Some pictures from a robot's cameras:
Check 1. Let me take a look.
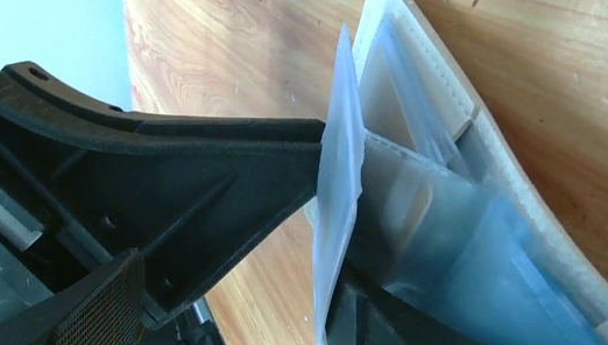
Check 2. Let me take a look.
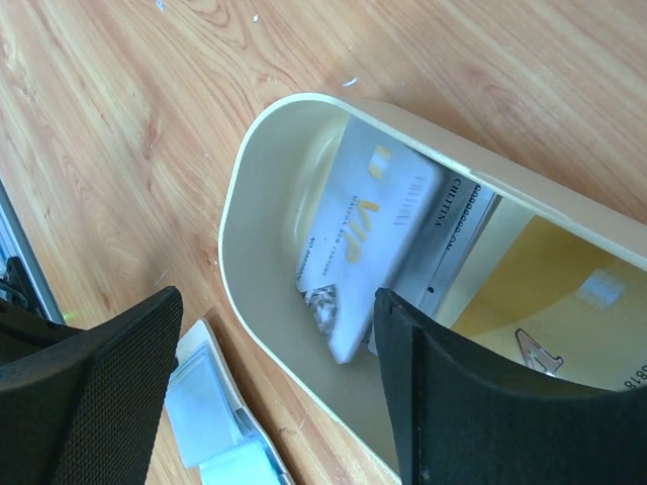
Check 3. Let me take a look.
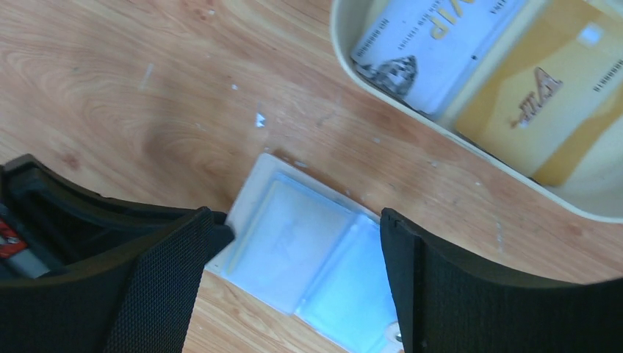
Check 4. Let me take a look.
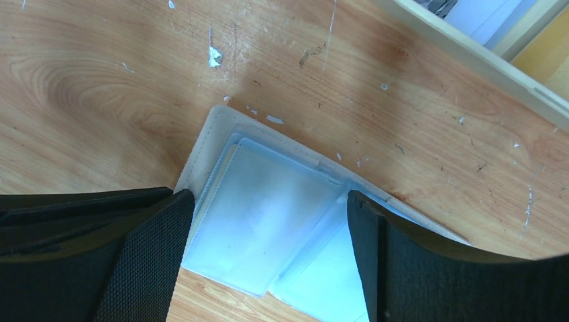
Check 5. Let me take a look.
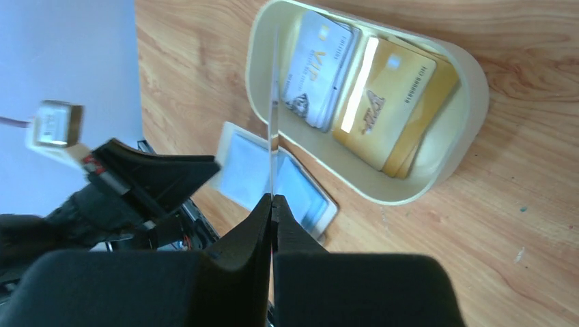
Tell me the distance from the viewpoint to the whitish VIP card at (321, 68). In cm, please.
It's roughly 25cm from the lens.
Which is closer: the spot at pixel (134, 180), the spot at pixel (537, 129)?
The closer one is the spot at pixel (537, 129).
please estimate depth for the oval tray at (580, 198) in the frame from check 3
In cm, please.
Depth: 19cm.
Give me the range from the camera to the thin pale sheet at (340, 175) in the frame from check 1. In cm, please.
Somewhere near 12cm.
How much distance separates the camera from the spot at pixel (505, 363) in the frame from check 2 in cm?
Somewhere near 9cm.
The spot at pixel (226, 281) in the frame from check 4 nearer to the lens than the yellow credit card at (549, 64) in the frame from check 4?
No.
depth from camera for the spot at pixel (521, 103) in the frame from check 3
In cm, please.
Somewhere near 18cm.
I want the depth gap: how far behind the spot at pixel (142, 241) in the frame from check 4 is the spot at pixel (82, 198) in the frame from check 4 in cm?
Roughly 3cm.
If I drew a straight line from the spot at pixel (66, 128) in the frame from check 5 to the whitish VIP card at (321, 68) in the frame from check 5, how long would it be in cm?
Estimated: 24cm.
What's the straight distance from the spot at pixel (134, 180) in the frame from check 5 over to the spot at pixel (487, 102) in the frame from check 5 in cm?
Roughly 31cm.
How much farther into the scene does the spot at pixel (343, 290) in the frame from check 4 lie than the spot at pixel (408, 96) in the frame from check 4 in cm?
That's about 5cm.
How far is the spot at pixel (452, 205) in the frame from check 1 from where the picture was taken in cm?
11cm, roughly.
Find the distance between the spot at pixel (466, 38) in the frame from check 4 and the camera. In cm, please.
That's 8cm.
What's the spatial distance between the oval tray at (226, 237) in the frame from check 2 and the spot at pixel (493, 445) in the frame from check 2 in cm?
Somewhere around 14cm.
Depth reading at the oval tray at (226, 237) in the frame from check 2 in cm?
It's roughly 18cm from the lens.
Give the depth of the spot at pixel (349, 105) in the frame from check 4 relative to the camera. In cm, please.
Somewhere near 14cm.
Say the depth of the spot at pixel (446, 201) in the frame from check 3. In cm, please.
It's roughly 21cm from the lens.
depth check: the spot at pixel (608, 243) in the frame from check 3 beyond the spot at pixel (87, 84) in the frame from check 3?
No.
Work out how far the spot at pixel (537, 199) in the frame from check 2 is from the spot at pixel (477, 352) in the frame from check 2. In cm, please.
4cm
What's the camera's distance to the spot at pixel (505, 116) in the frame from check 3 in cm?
Estimated at 18cm.
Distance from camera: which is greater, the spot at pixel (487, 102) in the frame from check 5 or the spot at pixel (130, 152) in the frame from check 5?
The spot at pixel (130, 152) in the frame from check 5, I'd say.
